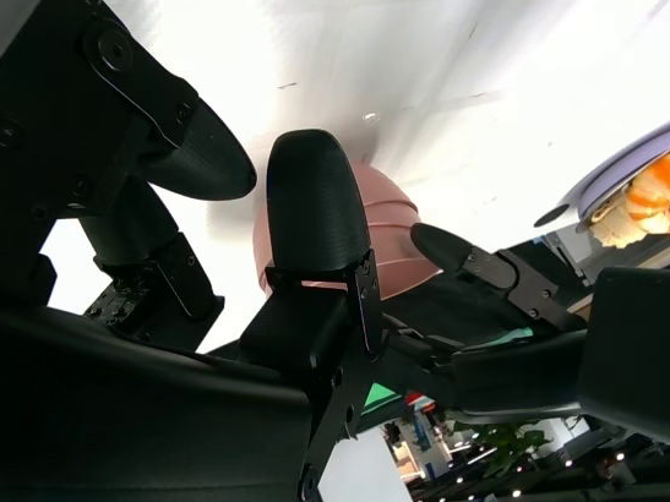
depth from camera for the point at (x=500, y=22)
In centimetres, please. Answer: roughly 30.7 centimeters
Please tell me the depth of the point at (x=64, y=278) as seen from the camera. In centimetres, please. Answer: roughly 33.7 centimeters
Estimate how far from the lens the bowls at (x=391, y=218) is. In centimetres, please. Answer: roughly 31.8 centimeters
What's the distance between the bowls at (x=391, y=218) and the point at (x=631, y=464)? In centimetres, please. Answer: roughly 501.3 centimeters
